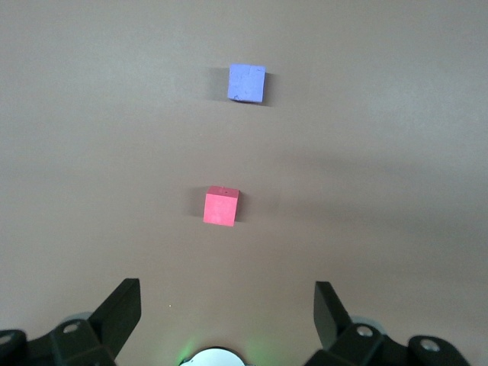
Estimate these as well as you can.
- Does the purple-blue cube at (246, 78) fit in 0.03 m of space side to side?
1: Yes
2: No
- 2
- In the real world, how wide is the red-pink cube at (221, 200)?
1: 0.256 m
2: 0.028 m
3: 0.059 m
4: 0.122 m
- 3
